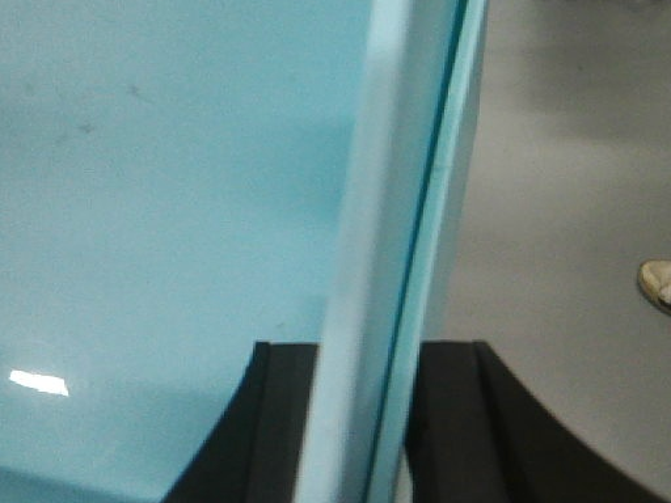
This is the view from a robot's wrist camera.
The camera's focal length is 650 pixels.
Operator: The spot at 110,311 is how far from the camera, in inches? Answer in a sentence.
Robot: The spot at 110,311 lies at roughly 8.5 inches from the camera.
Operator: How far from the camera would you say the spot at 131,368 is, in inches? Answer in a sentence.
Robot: In camera coordinates, the spot at 131,368 has a depth of 8.4 inches.
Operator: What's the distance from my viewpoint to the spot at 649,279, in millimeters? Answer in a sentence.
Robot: The spot at 649,279 lies at roughly 1279 millimeters from the camera.
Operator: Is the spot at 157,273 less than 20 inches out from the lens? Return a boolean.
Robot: true
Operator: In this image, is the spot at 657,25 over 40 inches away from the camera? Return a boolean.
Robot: true
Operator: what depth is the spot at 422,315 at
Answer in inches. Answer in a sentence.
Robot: Measured from the camera, the spot at 422,315 is 4.3 inches away.
